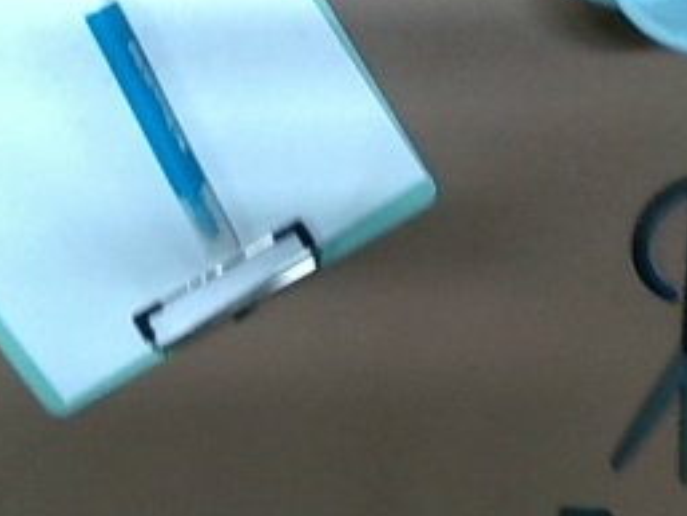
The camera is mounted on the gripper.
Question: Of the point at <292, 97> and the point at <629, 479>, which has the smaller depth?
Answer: the point at <292, 97>

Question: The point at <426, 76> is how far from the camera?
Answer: 19 in

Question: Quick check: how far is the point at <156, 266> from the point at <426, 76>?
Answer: 6 in

